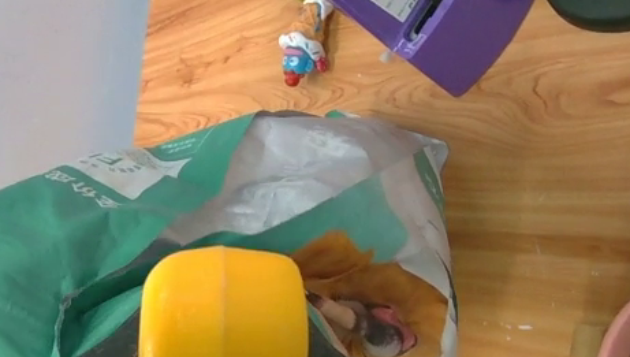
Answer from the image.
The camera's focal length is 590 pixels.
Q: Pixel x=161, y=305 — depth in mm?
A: 82
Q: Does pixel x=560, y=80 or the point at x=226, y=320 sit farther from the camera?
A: pixel x=560, y=80
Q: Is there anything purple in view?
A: Yes, there is a purple object at the top of the photo.
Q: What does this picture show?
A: A green and white plastic bag with a dog pictured on it lies on a wood-grain surface, with a yellow object in front of it and a few other items around it.
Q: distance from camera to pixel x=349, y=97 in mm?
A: 516
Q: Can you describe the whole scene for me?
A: A crinkled green bag with a silvery-white section and a picture of a brown dog takes up much of the view, resting on a wood-grain surface. A rounded yellow object is in the foreground, while a small colorful figure and a purple object are near the top. Part of a dark object shows in the top right corner, and a pinkish one is at the lower right edge.
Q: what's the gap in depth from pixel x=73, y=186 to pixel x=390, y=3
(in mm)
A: 199
